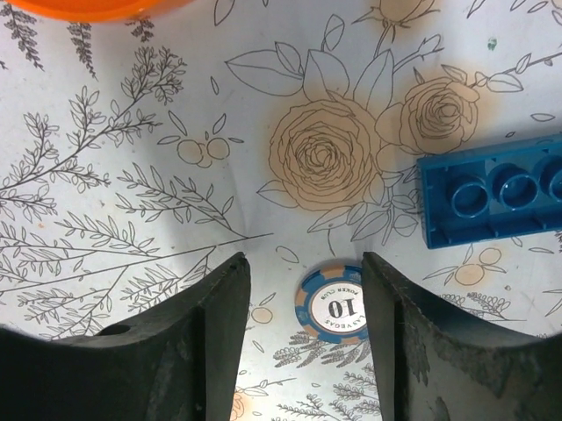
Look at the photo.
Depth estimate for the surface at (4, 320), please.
That's 18.4 centimeters.

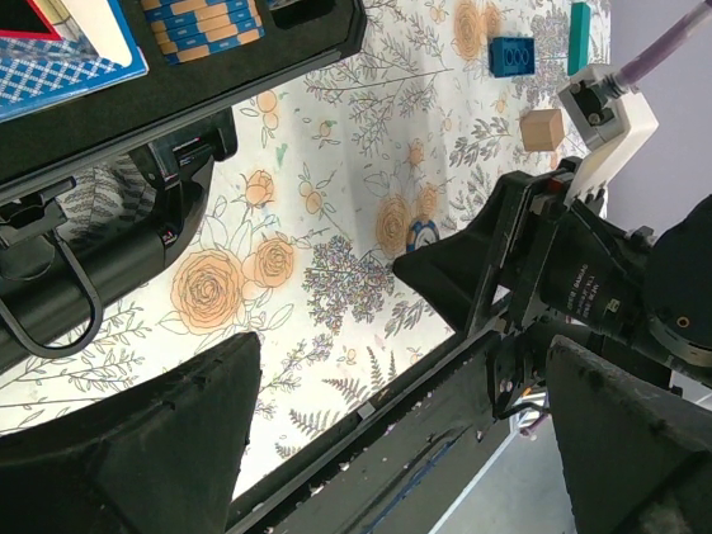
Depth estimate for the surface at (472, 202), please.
That's 45.1 centimeters.

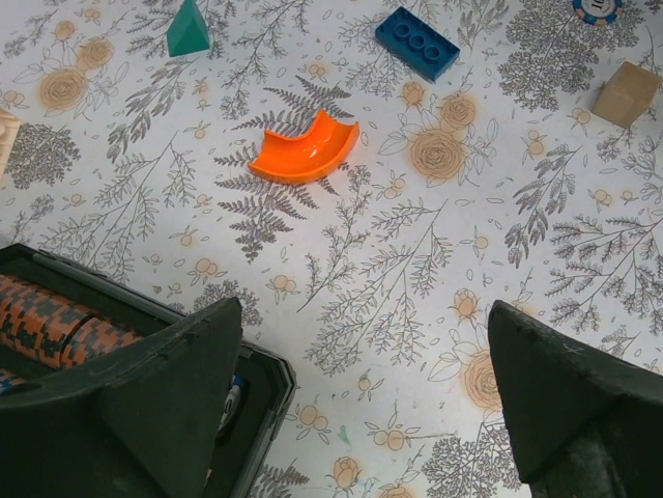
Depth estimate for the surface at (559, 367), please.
That's 8.8 centimeters.

